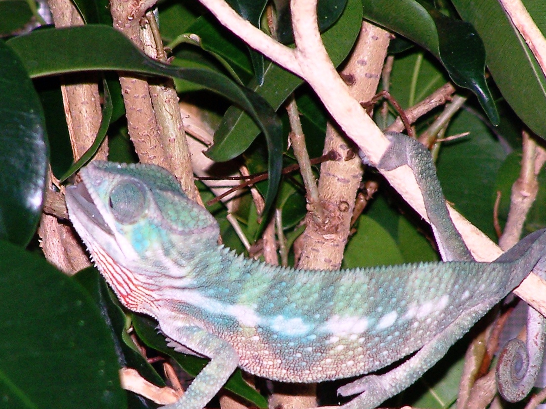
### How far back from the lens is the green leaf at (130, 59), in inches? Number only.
12.1

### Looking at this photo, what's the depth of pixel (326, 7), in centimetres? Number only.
34.5

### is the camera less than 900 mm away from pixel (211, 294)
yep

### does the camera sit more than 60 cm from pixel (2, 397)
nope

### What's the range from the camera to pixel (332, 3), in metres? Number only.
0.346

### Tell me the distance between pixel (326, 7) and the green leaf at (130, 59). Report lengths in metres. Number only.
0.076

